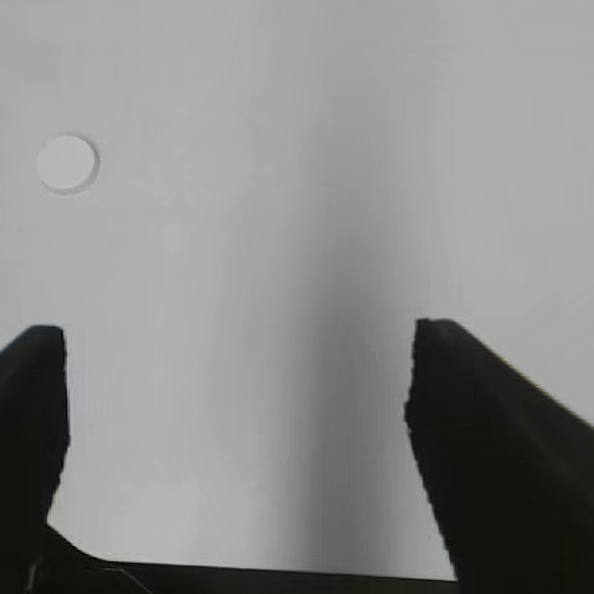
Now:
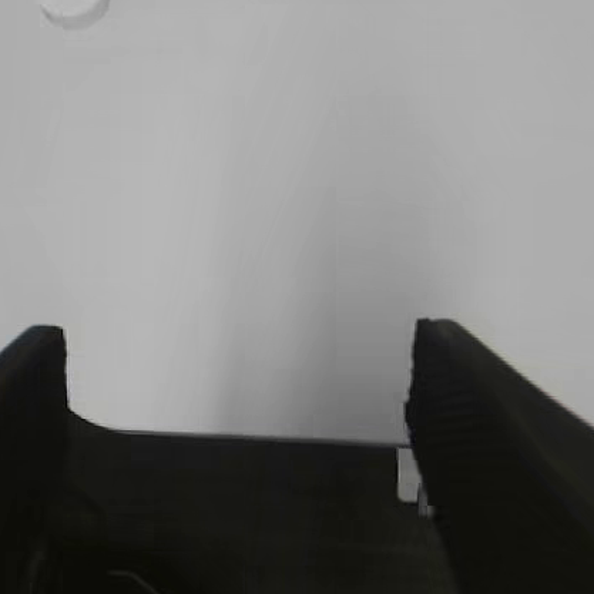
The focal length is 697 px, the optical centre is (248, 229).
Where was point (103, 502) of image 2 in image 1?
hidden
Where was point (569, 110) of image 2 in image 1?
[488, 282]
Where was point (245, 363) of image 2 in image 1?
[215, 511]
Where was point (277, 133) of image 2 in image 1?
[243, 300]
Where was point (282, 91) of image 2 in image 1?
[249, 261]
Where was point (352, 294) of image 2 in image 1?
[303, 449]
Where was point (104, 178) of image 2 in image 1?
[98, 342]
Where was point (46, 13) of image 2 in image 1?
[44, 184]
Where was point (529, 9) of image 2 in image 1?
[460, 185]
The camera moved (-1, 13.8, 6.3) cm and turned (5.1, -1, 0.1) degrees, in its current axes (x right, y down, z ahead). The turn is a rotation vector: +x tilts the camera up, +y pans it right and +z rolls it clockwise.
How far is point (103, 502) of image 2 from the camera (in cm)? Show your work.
Match in image 1: hidden, so can't triangulate
Depth: about 116.9 cm
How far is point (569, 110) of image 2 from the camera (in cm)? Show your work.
Match in image 1: (488, 282)
Lens distortion: small
Corrected for the turn = (488, 282) rotated by (-5.1, 1, -0.1) degrees = (505, 345)
Disparity in y = 345 - 110 = 235 px
Pixels from centre = 345 - 229 = 116 px
Depth = (focal length * move down - pixels from centre * move ahead) / disparity = (697 * 13.8 - 116 * 6.3) / 235 = (9618.6 - 730.8) / 235 = 8887.8 / 235 = 37.8 cm
